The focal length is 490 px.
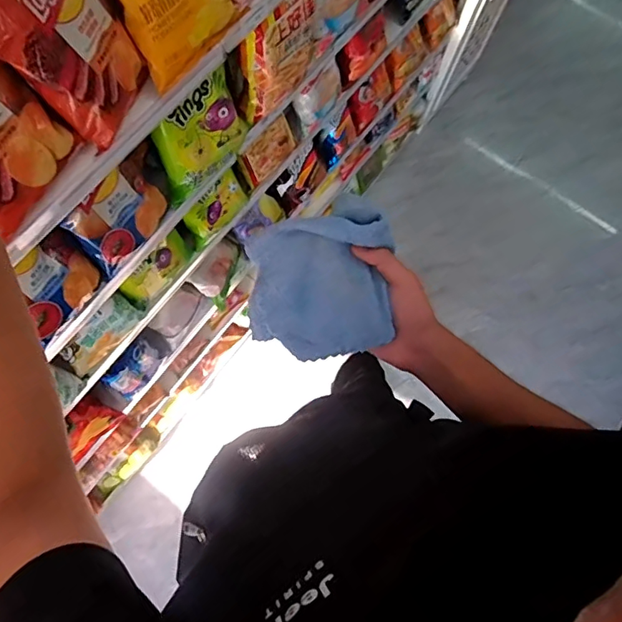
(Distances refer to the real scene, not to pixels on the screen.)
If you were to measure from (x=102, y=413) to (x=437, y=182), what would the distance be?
4.592 ft

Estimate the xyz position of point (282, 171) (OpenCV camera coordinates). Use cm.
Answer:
(-6.2, -30.2, 105.1)

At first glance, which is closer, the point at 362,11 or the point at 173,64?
the point at 173,64

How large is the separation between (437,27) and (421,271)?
33.98 inches

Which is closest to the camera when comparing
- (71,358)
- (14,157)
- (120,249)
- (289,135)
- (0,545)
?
(0,545)

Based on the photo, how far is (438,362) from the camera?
482 millimetres

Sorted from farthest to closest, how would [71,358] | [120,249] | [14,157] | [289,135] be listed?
1. [289,135]
2. [71,358]
3. [120,249]
4. [14,157]

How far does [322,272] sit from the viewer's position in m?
0.483

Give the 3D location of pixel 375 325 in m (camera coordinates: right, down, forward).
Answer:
(0.061, 0.014, 0.483)

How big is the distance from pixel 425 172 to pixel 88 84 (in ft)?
5.049

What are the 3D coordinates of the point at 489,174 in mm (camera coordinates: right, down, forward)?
(632, -489, 1779)

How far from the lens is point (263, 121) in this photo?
0.818m

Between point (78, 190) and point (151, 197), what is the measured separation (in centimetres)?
16.9

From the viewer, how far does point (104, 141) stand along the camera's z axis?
0.515 meters

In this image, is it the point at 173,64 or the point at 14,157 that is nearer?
the point at 14,157

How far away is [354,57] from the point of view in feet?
3.384

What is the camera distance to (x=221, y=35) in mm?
576

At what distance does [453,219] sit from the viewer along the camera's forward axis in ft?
6.067

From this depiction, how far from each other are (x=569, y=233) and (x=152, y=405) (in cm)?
146.5

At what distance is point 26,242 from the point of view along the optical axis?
497 millimetres

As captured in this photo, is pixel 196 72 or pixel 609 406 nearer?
pixel 196 72

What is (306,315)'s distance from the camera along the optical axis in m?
0.503

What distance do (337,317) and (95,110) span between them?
0.327 m
